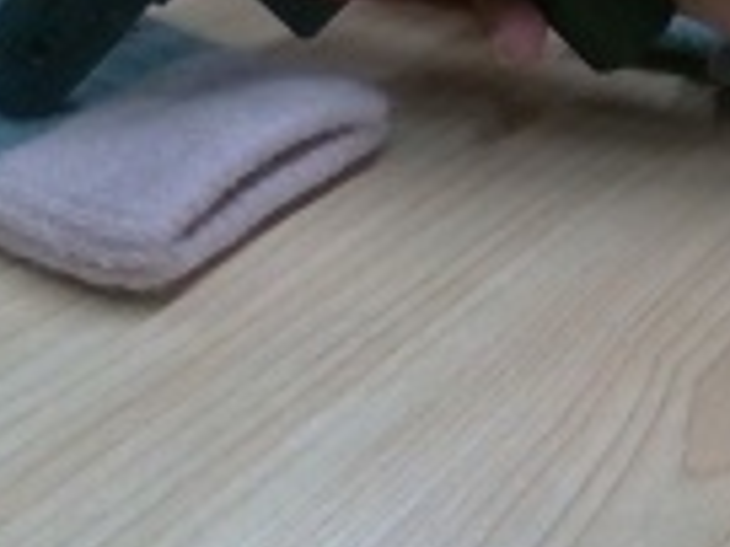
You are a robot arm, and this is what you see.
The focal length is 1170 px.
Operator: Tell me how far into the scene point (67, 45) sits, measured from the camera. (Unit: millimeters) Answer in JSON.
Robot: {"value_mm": 243}
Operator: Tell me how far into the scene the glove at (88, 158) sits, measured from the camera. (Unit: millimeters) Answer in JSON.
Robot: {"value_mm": 235}
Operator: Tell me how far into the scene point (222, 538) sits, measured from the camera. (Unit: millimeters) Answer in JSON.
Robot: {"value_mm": 172}
